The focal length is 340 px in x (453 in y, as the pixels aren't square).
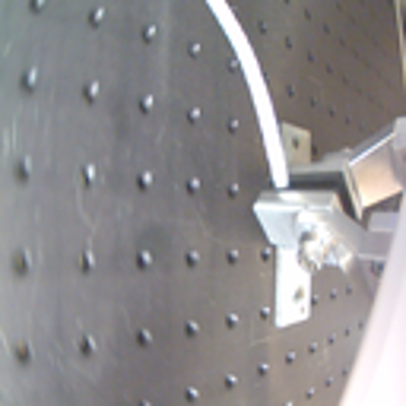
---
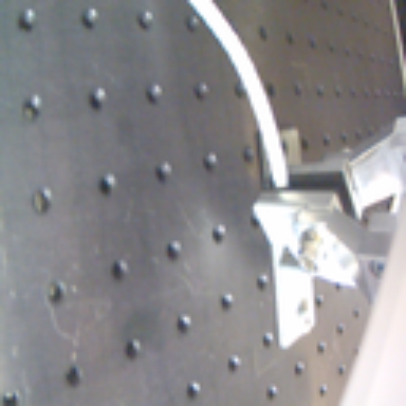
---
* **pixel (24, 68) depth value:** 10.3 cm.
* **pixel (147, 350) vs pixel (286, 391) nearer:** Pixel (147, 350).
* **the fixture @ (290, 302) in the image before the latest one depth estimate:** 18.9 cm.
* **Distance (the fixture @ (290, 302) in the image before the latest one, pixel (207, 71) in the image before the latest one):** 10.8 cm.
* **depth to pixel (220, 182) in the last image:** 15.4 cm.
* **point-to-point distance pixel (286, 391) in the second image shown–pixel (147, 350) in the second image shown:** 9.6 cm.
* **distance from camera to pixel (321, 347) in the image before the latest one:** 21.5 cm.
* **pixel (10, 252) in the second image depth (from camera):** 10.0 cm.
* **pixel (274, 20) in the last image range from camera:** 18.1 cm.
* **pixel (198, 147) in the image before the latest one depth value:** 15.4 cm.
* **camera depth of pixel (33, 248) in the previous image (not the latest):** 10.9 cm.
